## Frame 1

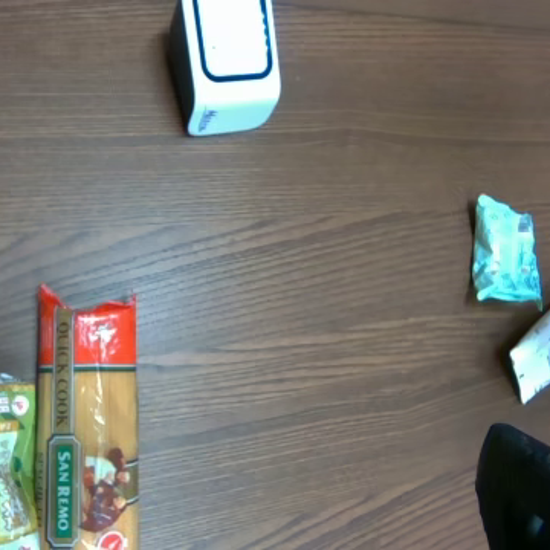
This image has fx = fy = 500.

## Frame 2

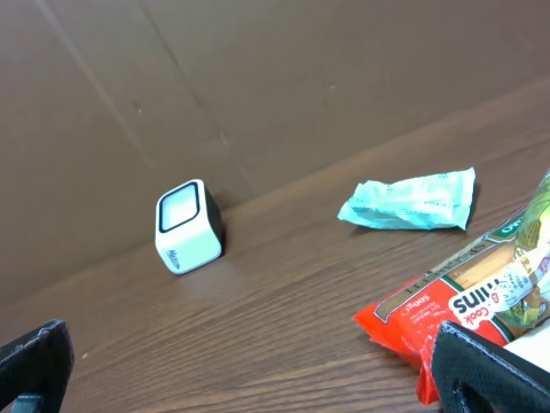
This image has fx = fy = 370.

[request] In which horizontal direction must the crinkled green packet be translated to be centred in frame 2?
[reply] Left.
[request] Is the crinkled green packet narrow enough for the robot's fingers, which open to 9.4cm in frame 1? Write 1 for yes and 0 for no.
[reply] 1
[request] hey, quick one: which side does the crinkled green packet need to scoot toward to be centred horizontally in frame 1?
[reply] Left.
